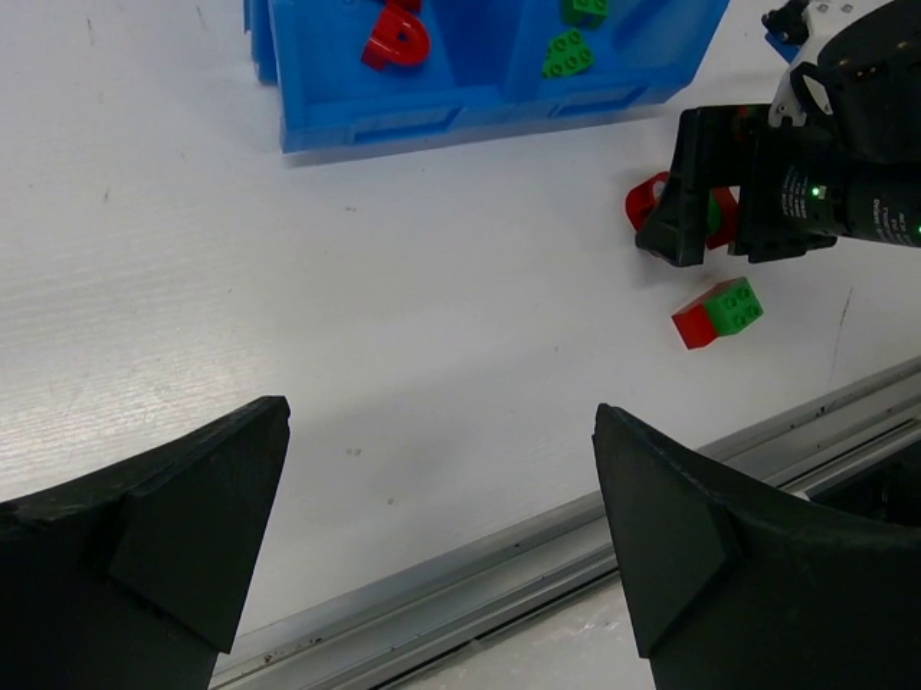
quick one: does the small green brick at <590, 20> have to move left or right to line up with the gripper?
left
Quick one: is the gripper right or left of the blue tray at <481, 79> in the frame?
left
